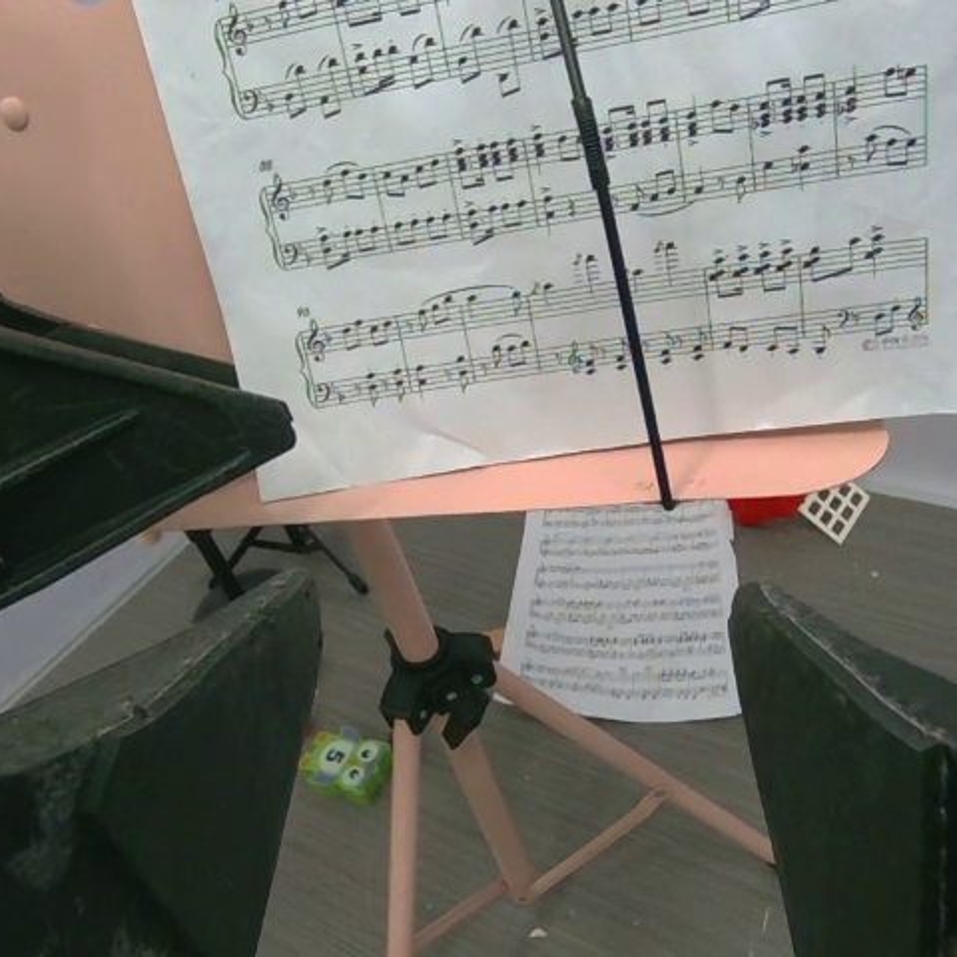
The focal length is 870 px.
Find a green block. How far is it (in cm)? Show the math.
Position in the image: (345, 762)
Edge pixels: (337, 796), (353, 732)
Apparent size = √((353 - 337)² + (796 - 732)²) = 66 px
Actual size ≈ 5.2 cm
Depth = focal length × actual size / apparent size = 870 × 5.2 / 66 = 68.5 cm
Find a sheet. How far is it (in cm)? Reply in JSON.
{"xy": [585, 220], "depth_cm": 22.7}
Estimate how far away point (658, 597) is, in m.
0.799
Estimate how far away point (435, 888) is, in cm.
62.9
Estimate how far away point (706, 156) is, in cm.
21.5
